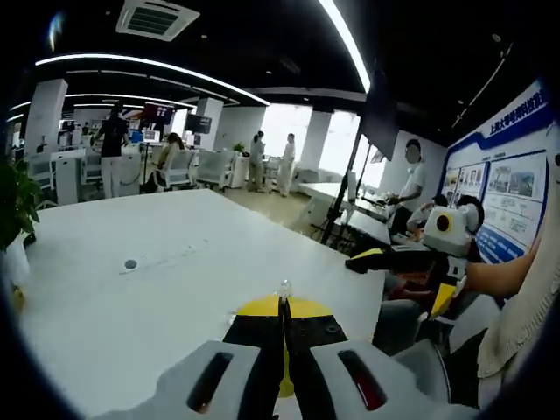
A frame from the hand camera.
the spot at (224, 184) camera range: 3012 mm
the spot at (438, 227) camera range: 190 mm
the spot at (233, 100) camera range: 5474 mm
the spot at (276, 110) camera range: 5312 mm
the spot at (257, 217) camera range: 945 mm
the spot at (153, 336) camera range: 225 mm
